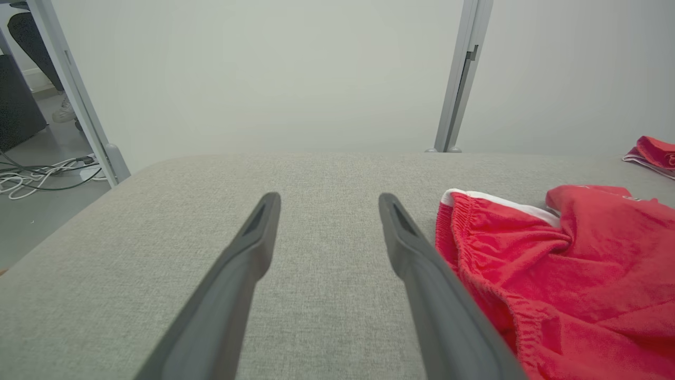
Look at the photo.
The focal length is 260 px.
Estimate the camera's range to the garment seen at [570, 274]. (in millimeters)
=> about 186 mm
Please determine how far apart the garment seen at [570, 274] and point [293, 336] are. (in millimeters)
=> about 205 mm
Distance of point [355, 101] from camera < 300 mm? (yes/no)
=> no
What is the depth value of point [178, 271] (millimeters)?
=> about 223 mm
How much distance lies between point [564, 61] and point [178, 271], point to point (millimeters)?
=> about 874 mm
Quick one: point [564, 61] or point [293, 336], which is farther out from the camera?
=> point [564, 61]
